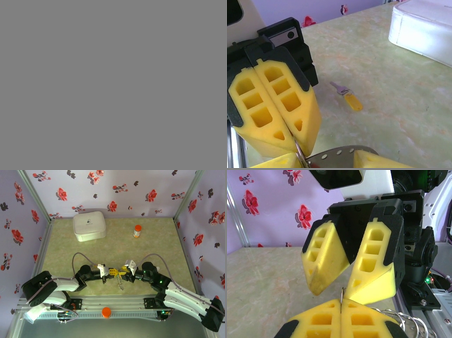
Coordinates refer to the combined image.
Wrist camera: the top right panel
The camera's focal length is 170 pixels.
You're looking through the wrist camera. How would you move to aim straight at the white square case near 432,27? Measure in cm. -> 24.5 cm to the right, then 4.7 cm up.
which way to nudge the arm for the yellow-tagged key near 352,101, left or right -> Right.
With 10 cm more along my pointing direction, would I still be short of the yellow-tagged key near 352,101? Reply YES or NO. -> YES.
Report the distance the white square case near 432,27 lies ahead of the fingertips along the gripper's heading. Measure in cm. -> 34.2 cm.
